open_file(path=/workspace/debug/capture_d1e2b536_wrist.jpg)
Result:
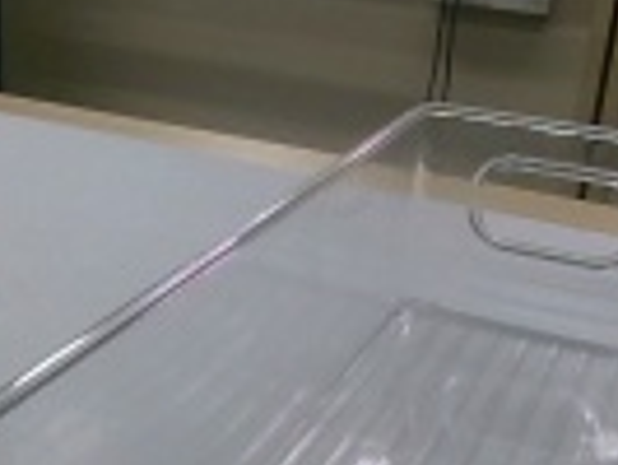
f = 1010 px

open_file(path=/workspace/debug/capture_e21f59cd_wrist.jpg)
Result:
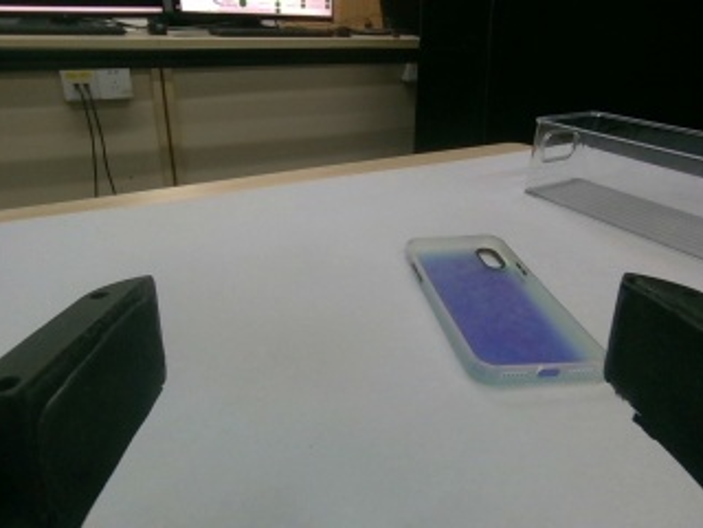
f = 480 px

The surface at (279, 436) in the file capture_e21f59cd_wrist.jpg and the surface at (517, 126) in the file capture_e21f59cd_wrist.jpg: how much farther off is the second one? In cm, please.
approximately 108.7 centimeters
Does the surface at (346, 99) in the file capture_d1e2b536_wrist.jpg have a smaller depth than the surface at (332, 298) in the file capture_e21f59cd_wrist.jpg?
no
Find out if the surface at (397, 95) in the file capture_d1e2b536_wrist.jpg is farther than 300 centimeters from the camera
no
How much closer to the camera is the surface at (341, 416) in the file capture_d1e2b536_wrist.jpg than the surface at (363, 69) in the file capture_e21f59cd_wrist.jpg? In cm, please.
142.2 centimeters
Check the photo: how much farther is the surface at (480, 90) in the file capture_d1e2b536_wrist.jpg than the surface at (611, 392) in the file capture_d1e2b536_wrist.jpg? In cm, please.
approximately 125.7 centimeters
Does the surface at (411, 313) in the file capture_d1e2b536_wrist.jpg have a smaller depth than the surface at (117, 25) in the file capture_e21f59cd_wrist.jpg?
yes
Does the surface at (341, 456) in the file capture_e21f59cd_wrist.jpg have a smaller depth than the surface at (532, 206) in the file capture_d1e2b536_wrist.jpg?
yes
